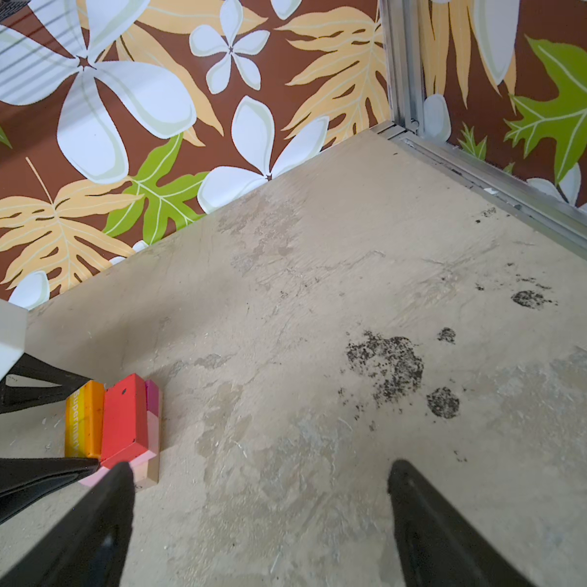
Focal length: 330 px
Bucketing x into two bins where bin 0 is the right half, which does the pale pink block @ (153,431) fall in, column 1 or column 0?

Column 1.

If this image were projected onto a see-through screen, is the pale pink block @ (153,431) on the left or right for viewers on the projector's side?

Left.

